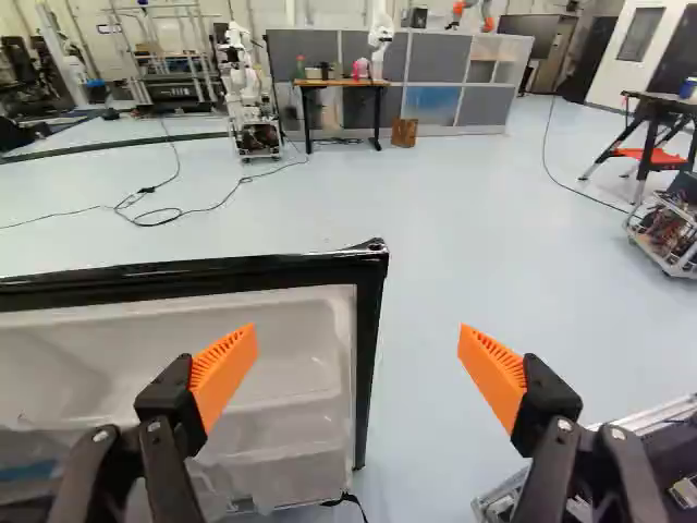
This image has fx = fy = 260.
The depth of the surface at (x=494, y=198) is 229 cm.
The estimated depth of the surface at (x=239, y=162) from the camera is 301 cm.
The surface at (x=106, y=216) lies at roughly 206 cm from the camera.
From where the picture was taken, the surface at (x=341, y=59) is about 315 cm away.
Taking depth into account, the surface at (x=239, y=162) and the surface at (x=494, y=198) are 276 cm apart.
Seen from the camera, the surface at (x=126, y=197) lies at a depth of 230 cm.
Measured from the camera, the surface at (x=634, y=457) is 9 cm away.
